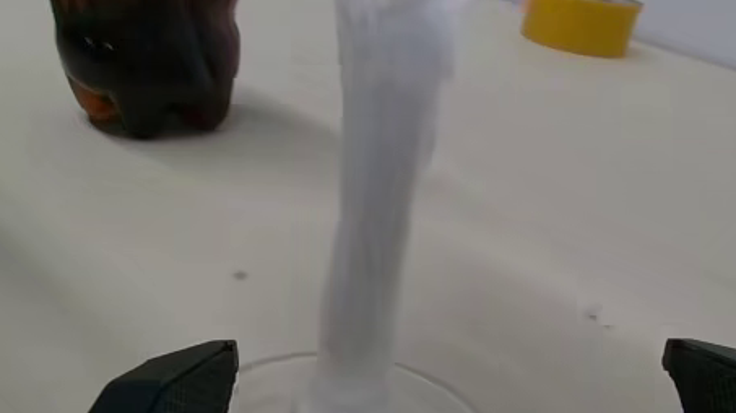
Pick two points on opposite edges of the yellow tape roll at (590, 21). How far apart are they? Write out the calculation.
Physical size ≈ 8.5 cm
Edges: (523, 8), (633, 30)
Apparent size = √((633 - 523)² + (30 - 8)²) = 112 px
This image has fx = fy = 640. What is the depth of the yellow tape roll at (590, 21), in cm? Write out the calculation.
Distance = focal length × physical size / apparent size = 640 × 8.5 / 112 = 48.6 cm
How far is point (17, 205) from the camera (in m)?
0.20
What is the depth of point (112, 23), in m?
0.22
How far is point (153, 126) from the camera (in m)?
0.24
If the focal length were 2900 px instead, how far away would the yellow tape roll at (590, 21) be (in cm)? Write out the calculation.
Distance = focal length × physical size / apparent size = 2900 × 8.5 / 112 = 220.1 cm
